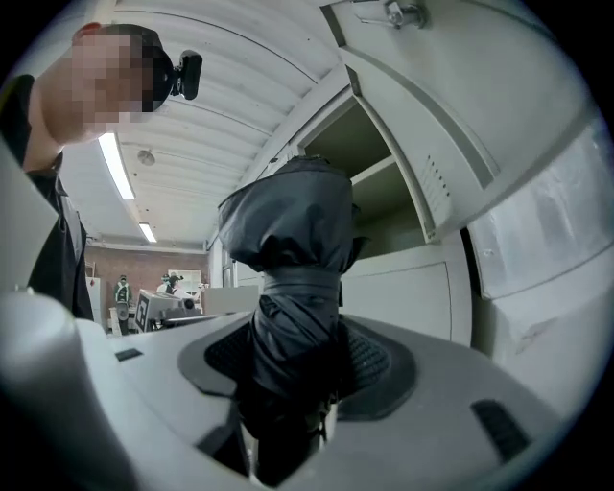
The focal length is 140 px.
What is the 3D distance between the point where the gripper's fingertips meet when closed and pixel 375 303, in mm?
192

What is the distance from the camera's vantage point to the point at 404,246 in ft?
1.719

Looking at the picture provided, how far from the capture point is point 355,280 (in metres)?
0.268

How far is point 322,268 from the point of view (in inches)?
3.80

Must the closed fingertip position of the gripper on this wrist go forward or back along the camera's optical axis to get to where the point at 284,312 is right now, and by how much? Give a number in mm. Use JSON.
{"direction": "back", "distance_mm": 20}

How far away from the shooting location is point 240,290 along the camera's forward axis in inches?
22.57

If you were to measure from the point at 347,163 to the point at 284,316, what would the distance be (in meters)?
0.621

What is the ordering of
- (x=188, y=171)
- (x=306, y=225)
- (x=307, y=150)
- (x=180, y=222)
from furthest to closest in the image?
1. (x=180, y=222)
2. (x=188, y=171)
3. (x=307, y=150)
4. (x=306, y=225)

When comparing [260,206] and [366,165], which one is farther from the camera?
[366,165]

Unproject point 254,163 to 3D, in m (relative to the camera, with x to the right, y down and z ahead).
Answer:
(-0.632, -1.019, 1.651)

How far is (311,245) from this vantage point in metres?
0.093

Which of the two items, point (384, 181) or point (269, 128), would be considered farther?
point (269, 128)

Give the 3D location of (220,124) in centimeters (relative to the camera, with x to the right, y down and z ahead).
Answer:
(-85.0, -120.7, 109.1)

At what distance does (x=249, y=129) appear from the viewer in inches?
49.44

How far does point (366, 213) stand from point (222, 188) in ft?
7.603

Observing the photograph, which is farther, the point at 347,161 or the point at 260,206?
the point at 347,161

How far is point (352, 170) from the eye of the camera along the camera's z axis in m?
0.580

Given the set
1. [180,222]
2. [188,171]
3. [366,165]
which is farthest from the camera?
[180,222]

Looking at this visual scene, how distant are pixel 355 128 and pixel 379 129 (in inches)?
7.60

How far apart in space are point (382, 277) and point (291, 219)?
0.213 metres

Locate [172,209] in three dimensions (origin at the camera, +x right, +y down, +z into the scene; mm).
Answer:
(-2488, -644, 2130)

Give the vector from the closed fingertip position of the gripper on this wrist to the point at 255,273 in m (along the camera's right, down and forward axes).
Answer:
(-0.203, 0.076, 0.490)

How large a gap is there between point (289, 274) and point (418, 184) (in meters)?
0.259

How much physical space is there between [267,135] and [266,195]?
1777 millimetres

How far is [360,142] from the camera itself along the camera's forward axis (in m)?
0.439

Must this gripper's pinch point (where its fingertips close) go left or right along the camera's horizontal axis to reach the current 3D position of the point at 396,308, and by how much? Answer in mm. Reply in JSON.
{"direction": "right", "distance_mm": 160}

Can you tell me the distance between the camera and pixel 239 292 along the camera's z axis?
22.52 inches
